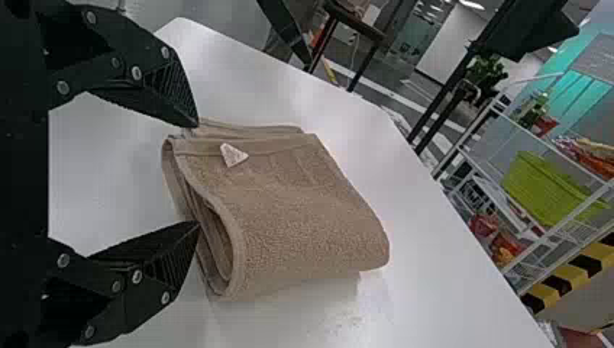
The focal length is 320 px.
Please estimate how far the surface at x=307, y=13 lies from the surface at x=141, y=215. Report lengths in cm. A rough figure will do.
Approx. 204 centimeters

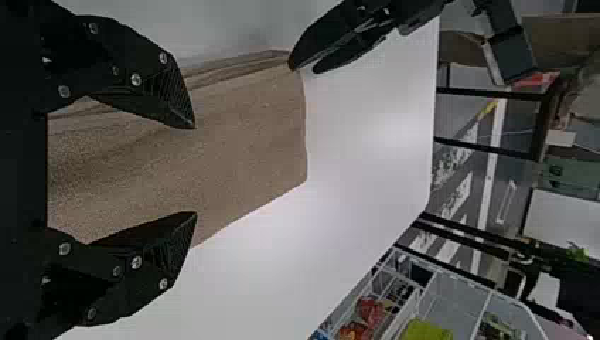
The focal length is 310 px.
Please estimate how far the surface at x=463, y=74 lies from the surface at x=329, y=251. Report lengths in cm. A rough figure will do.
Approx. 313 centimeters

